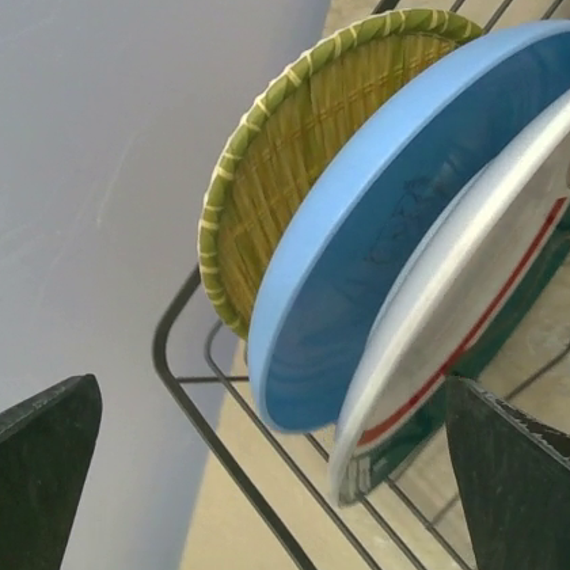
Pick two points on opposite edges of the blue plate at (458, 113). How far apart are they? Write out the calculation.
Physical size ≈ 14.7 cm
Opposite edges: (254, 395), (536, 22)
Apparent size = √((536 - 254)² + (395 - 22)²) = 468 px
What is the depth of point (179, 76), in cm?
37.1
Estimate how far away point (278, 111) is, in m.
0.221
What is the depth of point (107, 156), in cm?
34.5
